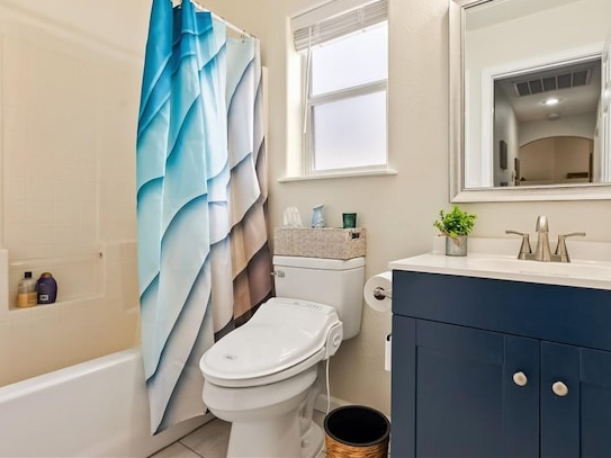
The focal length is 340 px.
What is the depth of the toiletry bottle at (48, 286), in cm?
174.4
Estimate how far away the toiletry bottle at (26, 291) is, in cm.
169.9
